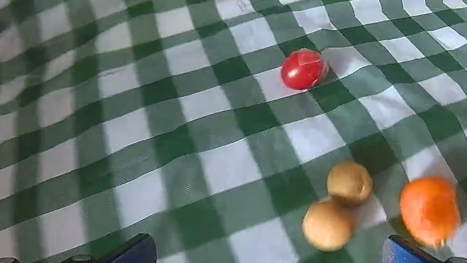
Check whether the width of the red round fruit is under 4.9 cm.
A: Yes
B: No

A

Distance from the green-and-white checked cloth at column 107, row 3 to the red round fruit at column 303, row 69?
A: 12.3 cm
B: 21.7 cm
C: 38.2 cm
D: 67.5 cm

B

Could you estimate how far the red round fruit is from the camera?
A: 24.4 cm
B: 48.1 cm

A

